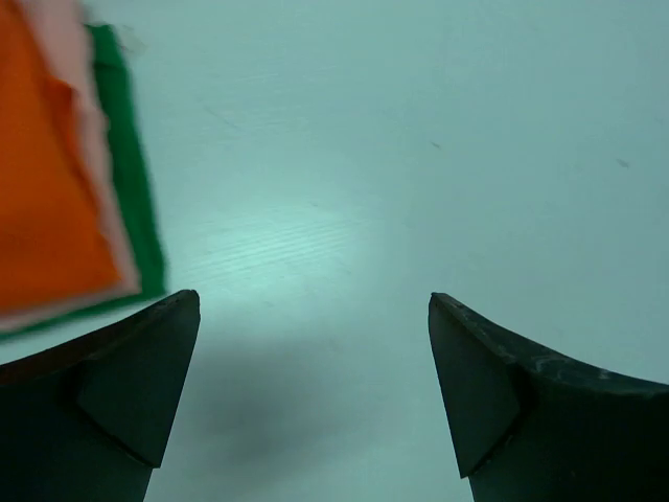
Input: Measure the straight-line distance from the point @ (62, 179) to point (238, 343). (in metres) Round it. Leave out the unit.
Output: 0.16
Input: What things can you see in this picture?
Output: Folded cloths and two dark gripper fingers
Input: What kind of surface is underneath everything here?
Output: It is a pale, flat surface with a bluish-green tint and a few small marks.
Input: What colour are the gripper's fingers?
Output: Black or very dark
